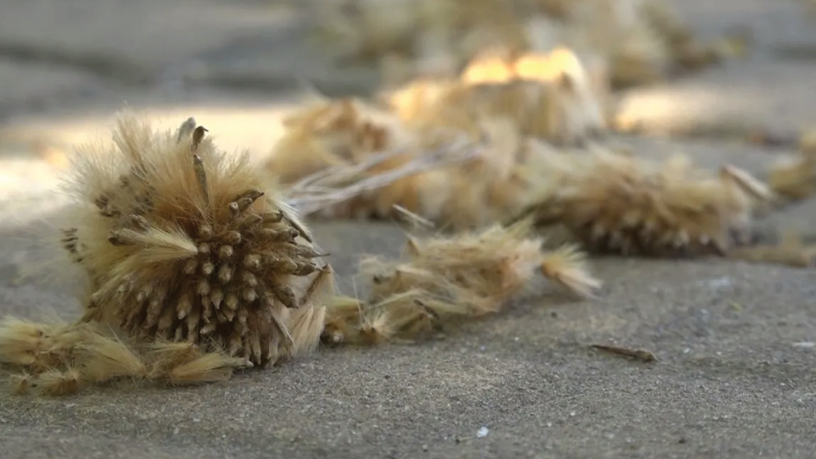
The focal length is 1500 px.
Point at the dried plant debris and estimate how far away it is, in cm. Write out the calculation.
Pixel: (191, 246)
Edges: (76, 162), (316, 336)
Apparent span = √((316 - 76)² + (336 - 162)²) = 296 px
Actual span ≈ 2.8 cm
Distance = focal length × actual span / apparent span = 1500 × 2.8 / 296 = 14.2 cm
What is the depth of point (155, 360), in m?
0.140
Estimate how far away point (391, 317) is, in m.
0.156
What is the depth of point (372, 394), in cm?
13.9
